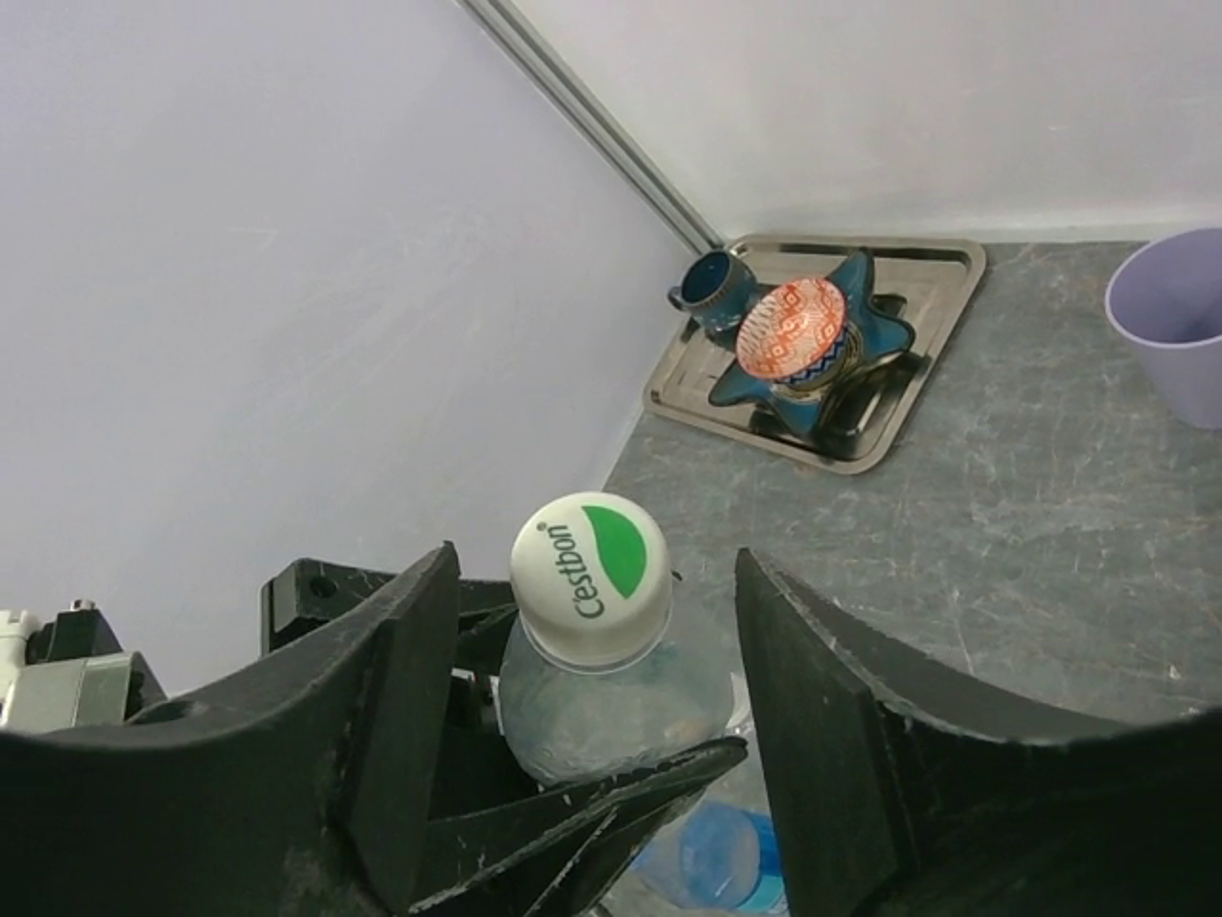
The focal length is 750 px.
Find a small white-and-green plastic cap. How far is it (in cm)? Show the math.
Position in the image: (592, 558)
Endpoints: (590, 493), (590, 669)
Apparent size = 669 − 493 = 176 px
Actual size ≈ 3.6 cm
Distance from the camera = focal length × actual size / apparent size = 750 × 3.6 / 176 = 15.3 cm
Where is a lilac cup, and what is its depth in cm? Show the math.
Position in the image: (1165, 295)
Endpoints: (1163, 239), (1163, 400)
Apparent size = 400 − 239 = 161 px
Actual size ≈ 10.7 cm
Distance from the camera = focal length × actual size / apparent size = 750 × 10.7 / 161 = 49.8 cm
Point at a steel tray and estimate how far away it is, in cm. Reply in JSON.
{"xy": [927, 277], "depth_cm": 73.0}
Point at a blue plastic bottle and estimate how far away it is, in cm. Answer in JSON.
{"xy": [715, 860], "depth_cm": 45.5}
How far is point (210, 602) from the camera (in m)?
0.734
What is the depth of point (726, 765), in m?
0.212
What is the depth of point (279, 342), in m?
0.728
